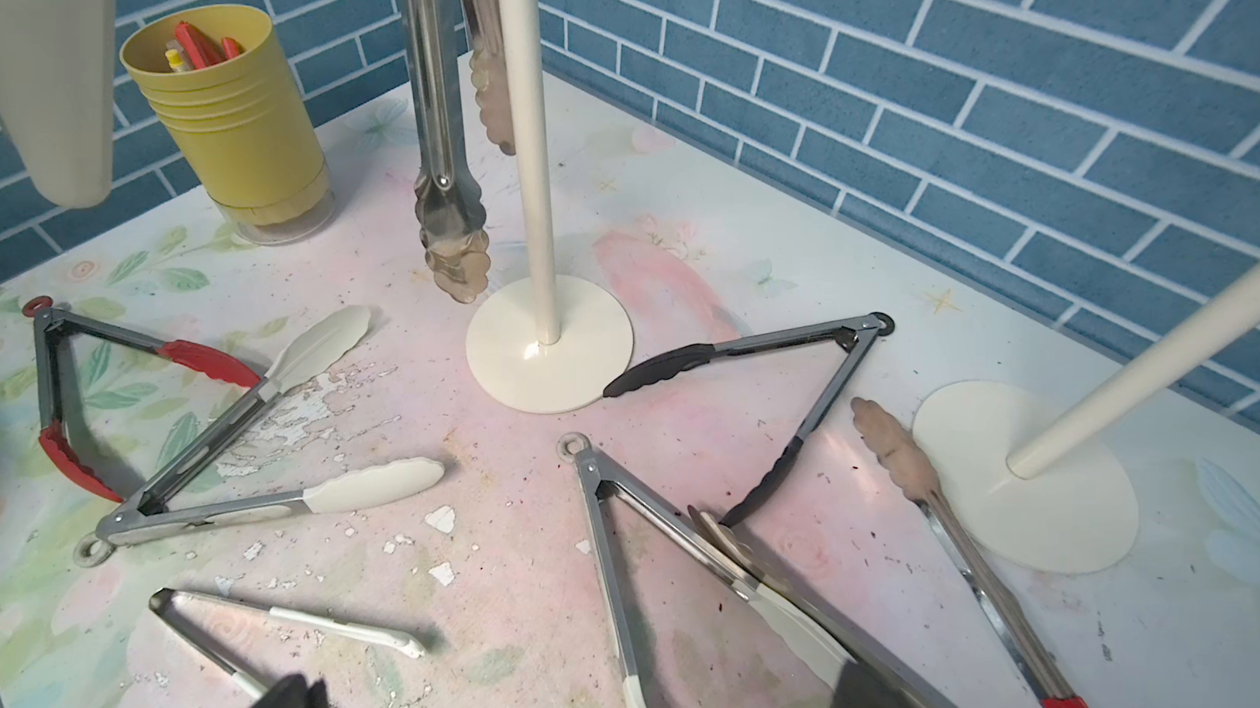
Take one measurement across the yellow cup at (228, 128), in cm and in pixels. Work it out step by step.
True span: about 11.0 cm
Edges: (185, 157), (295, 85)
Span in the image = sqrt((295 - 185)^2 + (157 - 85)^2) = 131 px
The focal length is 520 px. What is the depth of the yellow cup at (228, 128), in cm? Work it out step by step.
Depth = focal length * true span / span in the image = 520 * 11.0 / 131 = 43.7 cm
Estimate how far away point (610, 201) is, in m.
0.554
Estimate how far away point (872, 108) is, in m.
0.484
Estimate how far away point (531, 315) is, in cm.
46.2
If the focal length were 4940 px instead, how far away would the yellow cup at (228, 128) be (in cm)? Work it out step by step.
Depth = focal length * true span / span in the image = 4940 * 11.0 / 131 = 414.8 cm
